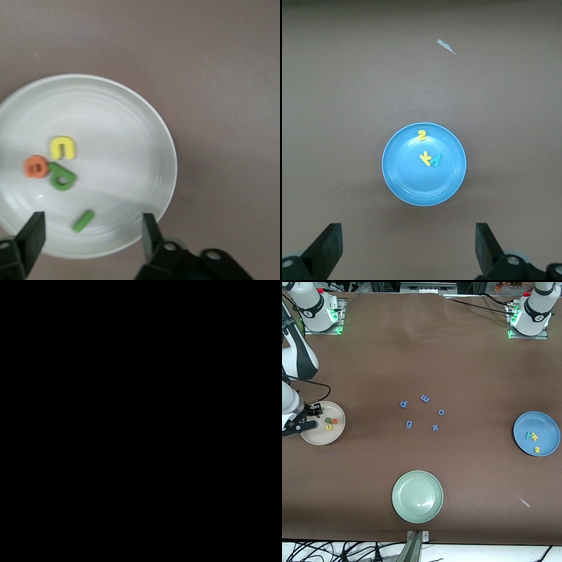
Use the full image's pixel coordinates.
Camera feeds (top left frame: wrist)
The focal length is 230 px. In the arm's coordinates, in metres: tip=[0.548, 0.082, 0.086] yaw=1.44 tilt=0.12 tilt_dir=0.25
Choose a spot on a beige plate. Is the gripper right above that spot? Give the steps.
Beige plate: at (154, 140)
Spot straight below the gripper: (95, 176)
Gap right in the image ≈ 0.062 m
Gap up in the image ≈ 0.041 m
Image right, in the arm's axes = (cos(yaw), sin(yaw)) = (cos(1.44), sin(1.44)) = (0.130, 0.991)
Image up, in the arm's axes = (-sin(yaw), cos(yaw)) = (-0.991, 0.130)
Move = gap right × image right + gap up × image up = 0.062 × (0.130, 0.991) + 0.041 × (-0.991, 0.130) = (-0.033, 0.067) m
Goal = tip + move = (0.548, 0.082) + (-0.033, 0.067) = (0.515, 0.149) m
Distance to move = √((-0.033)² + 0.067²) = 0.075 m
Lined up (within 0.02 m)? 0.075 ≥ 0.02, so no
